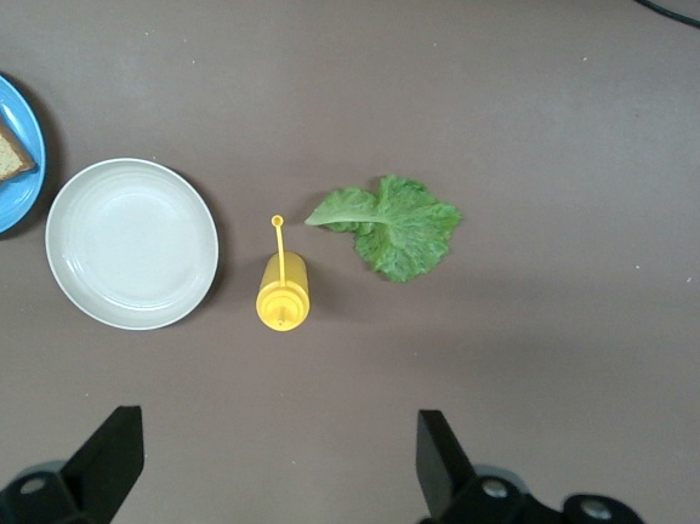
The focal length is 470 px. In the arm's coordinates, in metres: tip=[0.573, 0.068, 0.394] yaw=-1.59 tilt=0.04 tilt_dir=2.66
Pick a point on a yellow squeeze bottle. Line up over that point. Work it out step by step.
Yellow squeeze bottle: at (283, 295)
Where the gripper would land: (308, 248)
Error right in the image ~ -0.020 m
Error up in the image ~ -0.018 m
Image right, in the arm's axes = (cos(yaw), sin(yaw)) = (cos(-1.59), sin(-1.59)) = (-0.019, -1.000)
Image up, in the arm's axes = (-sin(yaw), cos(yaw)) = (1.000, -0.019)
Move = error right * image right + error up * image up = -0.020 * (-0.019, -1.000) + (-0.018) * (1.000, -0.019) = (-0.018, 0.020) m
New position = tip + move = (0.573, 0.068) + (-0.018, 0.020) = (0.555, 0.088) m
Length of the move = sqrt((-0.018)**2 + 0.020**2) = 0.027 m
Already lined up (within 0.02 m)? 0.027 >= 0.02, so no
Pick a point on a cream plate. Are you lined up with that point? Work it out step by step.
Cream plate: at (130, 232)
Where the gripper would land: (308, 248)
Error right in the image ~ -0.208 m
Error up in the image ~ 0.021 m
Image right, in the arm's axes = (cos(yaw), sin(yaw)) = (cos(-1.59), sin(-1.59)) = (-0.019, -1.000)
Image up, in the arm's axes = (-sin(yaw), cos(yaw)) = (1.000, -0.019)
Move = error right * image right + error up * image up = -0.208 * (-0.019, -1.000) + 0.021 * (1.000, -0.019) = (0.025, 0.208) m
New position = tip + move = (0.573, 0.068) + (0.025, 0.208) = (0.598, 0.276) m
Length of the move = sqrt(0.025**2 + 0.208**2) = 0.209 m
Lined up (within 0.02 m)? 0.209 >= 0.02, so no
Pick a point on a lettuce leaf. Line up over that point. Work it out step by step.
Lettuce leaf: at (402, 226)
Where the gripper would land: (308, 248)
Error right in the image ~ 0.105 m
Error up in the image ~ 0.028 m
Image right, in the arm's axes = (cos(yaw), sin(yaw)) = (cos(-1.59), sin(-1.59)) = (-0.019, -1.000)
Image up, in the arm's axes = (-sin(yaw), cos(yaw)) = (1.000, -0.019)
Move = error right * image right + error up * image up = 0.105 * (-0.019, -1.000) + 0.028 * (1.000, -0.019) = (0.026, -0.106) m
New position = tip + move = (0.573, 0.068) + (0.026, -0.106) = (0.599, -0.038) m
Length of the move = sqrt(0.026**2 + (-0.106)**2) = 0.109 m
Already lined up (within 0.02 m)? 0.109 >= 0.02, so no
